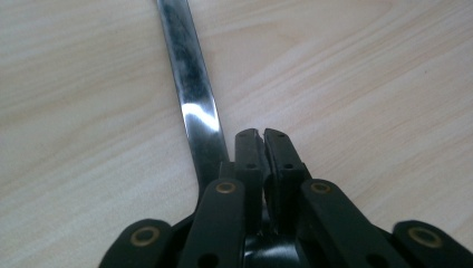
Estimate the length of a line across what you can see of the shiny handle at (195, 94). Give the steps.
Physical span: about 1.7 cm
Opposite edges: (178, 98), (211, 91)
Span in the image = sqrt((211 - 178)^2 + (98 - 91)^2) = 34 px
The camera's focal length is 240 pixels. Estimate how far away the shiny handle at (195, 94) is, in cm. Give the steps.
Distance = focal length * physical span / span in the image = 240 * 1.7 / 34 = 12.0 cm
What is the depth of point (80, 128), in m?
0.123
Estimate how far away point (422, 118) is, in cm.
14.3
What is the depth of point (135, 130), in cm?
12.5
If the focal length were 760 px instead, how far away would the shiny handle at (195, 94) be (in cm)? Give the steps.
Distance = focal length * physical span / span in the image = 760 * 1.7 / 34 = 38.0 cm
